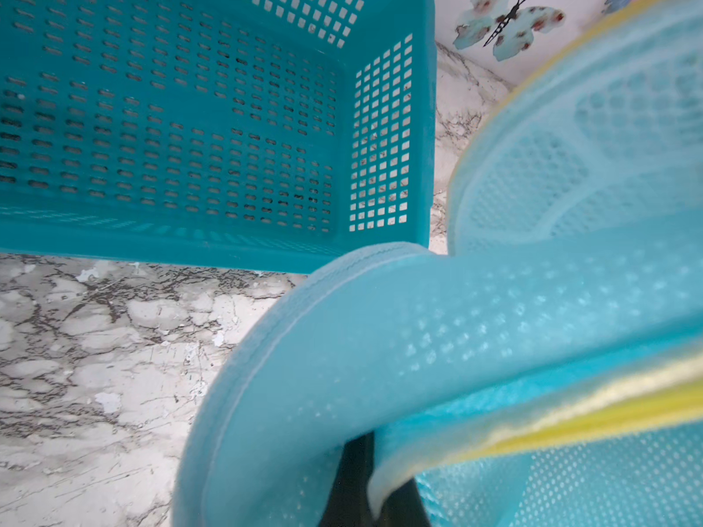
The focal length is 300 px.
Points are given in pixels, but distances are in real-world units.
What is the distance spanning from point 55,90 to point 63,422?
0.221 meters

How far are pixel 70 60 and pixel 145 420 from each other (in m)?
0.259

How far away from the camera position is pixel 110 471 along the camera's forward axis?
0.231 meters

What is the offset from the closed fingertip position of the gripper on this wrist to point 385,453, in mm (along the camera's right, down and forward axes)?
(2, -8, -21)

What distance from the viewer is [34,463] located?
0.213 meters

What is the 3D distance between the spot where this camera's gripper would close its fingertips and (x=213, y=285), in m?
0.219

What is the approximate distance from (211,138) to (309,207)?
0.339ft

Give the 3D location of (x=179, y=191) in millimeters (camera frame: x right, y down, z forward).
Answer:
(-144, -56, 259)

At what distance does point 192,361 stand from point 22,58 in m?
0.231

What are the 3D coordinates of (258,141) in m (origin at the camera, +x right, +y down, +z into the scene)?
(-0.088, -0.110, 0.292)

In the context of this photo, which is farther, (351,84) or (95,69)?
(351,84)

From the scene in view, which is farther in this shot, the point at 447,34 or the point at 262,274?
the point at 447,34

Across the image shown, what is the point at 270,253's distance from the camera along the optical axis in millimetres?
188

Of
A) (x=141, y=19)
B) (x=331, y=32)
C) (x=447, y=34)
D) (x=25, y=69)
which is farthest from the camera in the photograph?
(x=447, y=34)

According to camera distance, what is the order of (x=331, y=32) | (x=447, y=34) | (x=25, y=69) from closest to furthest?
(x=25, y=69) < (x=331, y=32) < (x=447, y=34)

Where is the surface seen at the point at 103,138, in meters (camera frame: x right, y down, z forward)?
(-0.186, -0.088, 0.238)

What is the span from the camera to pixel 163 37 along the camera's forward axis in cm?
25.9

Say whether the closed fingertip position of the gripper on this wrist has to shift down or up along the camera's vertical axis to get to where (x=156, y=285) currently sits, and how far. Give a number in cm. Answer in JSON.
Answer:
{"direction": "up", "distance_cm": 3.5}

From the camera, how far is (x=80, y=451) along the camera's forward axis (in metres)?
0.224

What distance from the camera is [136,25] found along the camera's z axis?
9.87 inches

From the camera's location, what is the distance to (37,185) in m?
0.220

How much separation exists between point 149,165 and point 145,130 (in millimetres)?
26

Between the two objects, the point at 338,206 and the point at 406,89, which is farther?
the point at 338,206

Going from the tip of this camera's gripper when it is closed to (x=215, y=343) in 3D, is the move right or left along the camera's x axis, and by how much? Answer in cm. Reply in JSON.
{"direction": "left", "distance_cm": 12.5}

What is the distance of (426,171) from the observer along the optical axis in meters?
0.256

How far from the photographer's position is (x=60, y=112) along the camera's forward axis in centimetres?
22.8

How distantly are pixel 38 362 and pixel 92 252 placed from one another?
0.440ft
